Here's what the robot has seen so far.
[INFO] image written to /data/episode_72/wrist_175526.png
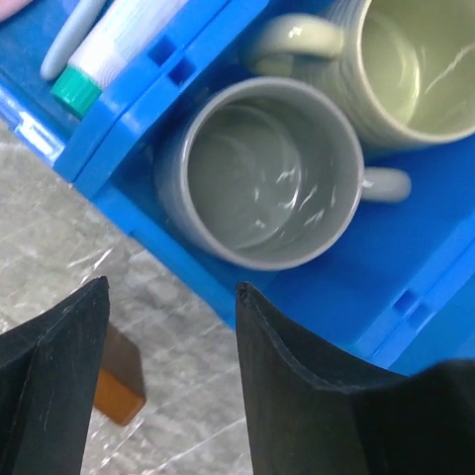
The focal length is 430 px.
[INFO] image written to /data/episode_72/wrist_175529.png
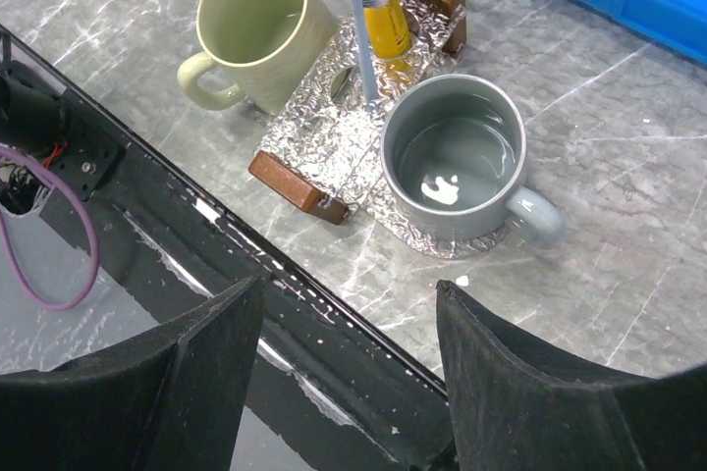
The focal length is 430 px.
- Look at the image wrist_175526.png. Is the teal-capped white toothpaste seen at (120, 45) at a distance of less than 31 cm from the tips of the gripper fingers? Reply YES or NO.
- YES
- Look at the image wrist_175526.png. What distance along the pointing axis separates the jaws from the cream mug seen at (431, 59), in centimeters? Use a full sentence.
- In the gripper's forward direction, the gap from the tips to the cream mug seen at (431, 59) measures 17.2 cm.
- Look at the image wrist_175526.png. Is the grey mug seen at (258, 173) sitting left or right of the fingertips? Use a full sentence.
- Relative to the end effector, the grey mug seen at (258, 173) falls on the right.
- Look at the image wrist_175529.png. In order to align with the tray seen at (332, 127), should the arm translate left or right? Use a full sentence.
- To bring the tool in line with the tray seen at (332, 127), nudge it left.
